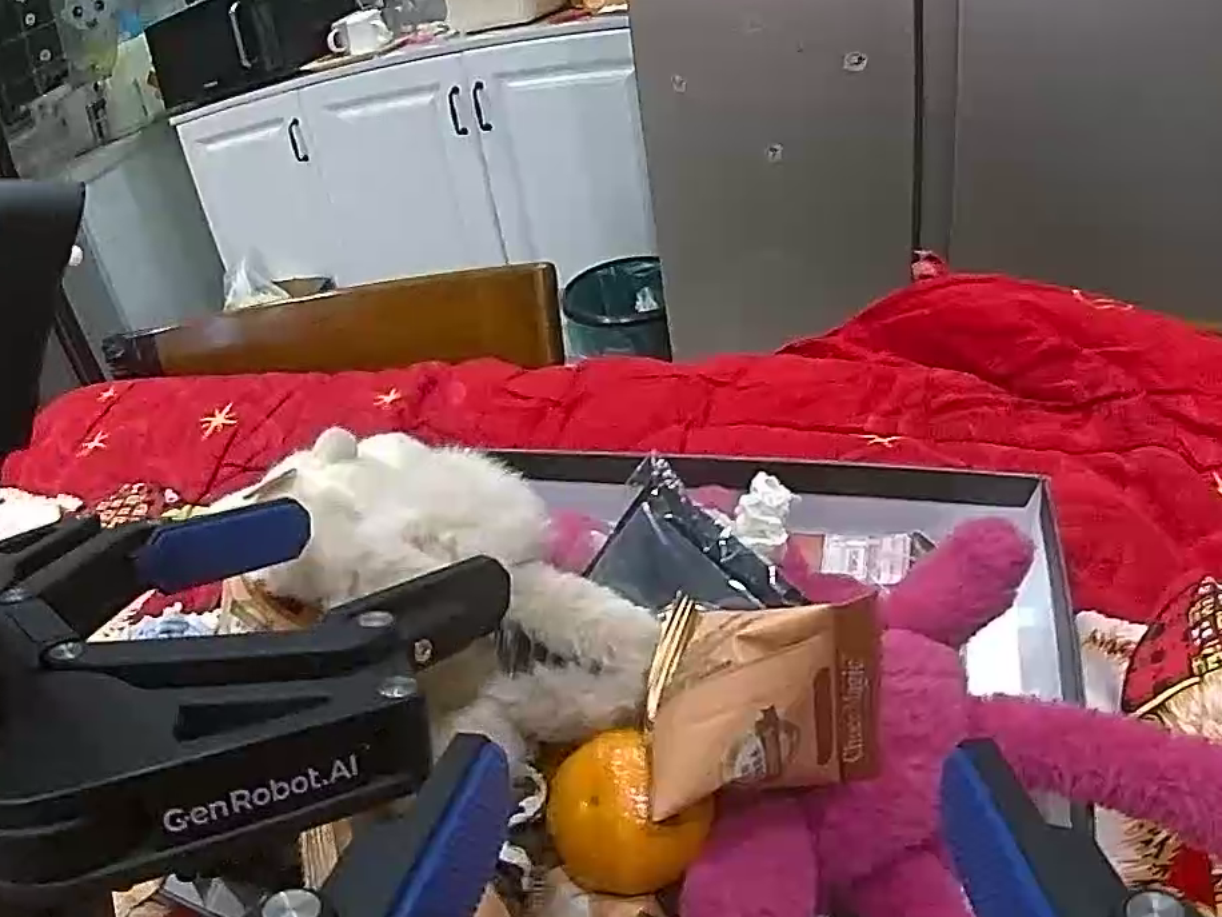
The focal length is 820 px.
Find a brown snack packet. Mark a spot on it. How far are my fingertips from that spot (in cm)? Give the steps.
Where the fingertips would meet: at (727, 753), depth ≈ 12.9 cm
Brown snack packet: at (777, 700), depth ≈ 15.7 cm
Ahead = object depth − fingertip depth = 15.7 − 12.9 = 2.8 cm
Right of the fingertips ≈ 1.0 cm
Down from the fingertips ≈ -0.3 cm
Distance = √(ahead² + right² + down²) = √(2.8² + 1.0² + (-0.3)²) = 3.0 cm
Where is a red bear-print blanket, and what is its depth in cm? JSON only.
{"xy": [1135, 433], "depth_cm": 33.6}
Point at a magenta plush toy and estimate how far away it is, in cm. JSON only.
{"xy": [871, 806], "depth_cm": 18.1}
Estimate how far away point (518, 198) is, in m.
1.584
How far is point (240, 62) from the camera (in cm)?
139.9
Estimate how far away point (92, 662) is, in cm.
11.0
